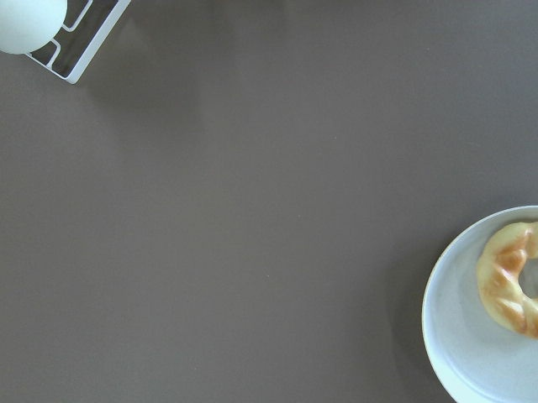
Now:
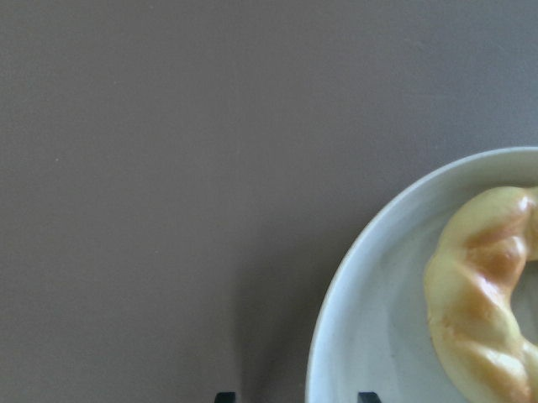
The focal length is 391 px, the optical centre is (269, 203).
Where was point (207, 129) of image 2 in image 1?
[366, 197]
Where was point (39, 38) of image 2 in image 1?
[284, 157]
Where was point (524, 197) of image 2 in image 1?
[526, 230]
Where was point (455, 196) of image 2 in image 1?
[492, 228]
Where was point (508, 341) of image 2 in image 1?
[515, 296]
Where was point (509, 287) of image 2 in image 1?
[517, 272]
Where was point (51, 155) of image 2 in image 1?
[296, 213]
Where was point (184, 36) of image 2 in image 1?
[352, 150]
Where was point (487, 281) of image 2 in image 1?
[505, 270]
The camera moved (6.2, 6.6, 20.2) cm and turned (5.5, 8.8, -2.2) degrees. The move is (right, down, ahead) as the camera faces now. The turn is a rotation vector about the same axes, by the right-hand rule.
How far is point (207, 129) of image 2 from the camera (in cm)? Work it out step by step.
Match in image 1: (366, 197)
Lens distortion: small
Corrected for the turn = (366, 197) rotated by (-5.5, -8.8, 2.2) degrees = (304, 237)
Disparity in y = 237 - 129 = 108 px
Pixels from centre = 237 - 203 = 34 px
Depth = (focal length * move down - pixels from centre * move ahead) / disparity = (391 * 6.6 - 34 * 20.2) / 108 = (2580.6 - 686.8) / 108 = 1893.8 / 108 = 17.5 cm
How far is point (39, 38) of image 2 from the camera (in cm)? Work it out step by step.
Match in image 1: (284, 157)
Lens distortion: small
Corrected for the turn = (284, 157) rotated by (-5.5, -8.8, 2.2) degrees = (225, 194)
Disparity in x = 225 - 39 = 186 px
Pixels from centre = 225 - 269 = -44 px
Depth = (focal length * move right - pixels from centre * move ahead) / disparity = (391 * 6.2 - (-44) * 20.2) / 186 = (2424.2 - (-888.8)) / 186 = 3313 / 186 = 17.8 cm
